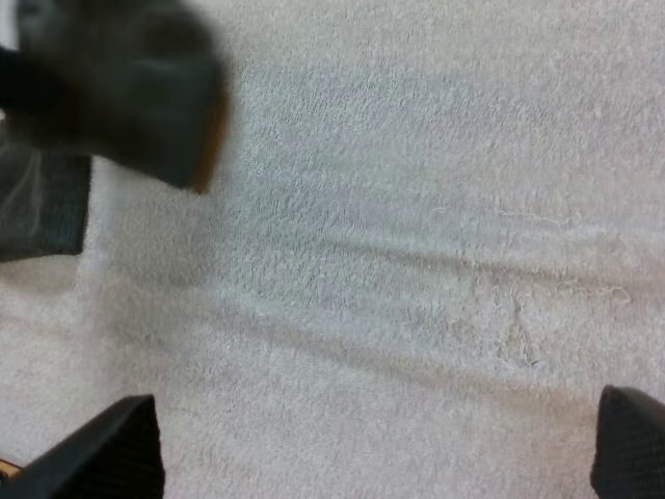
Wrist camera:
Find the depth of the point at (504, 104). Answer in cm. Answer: approximately 38 cm
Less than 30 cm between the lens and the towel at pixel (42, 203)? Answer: no
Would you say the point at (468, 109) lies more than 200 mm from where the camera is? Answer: yes
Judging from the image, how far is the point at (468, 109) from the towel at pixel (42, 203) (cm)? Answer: approximately 34 cm
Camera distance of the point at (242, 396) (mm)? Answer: approximately 404 mm
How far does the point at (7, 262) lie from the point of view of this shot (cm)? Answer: approximately 54 cm
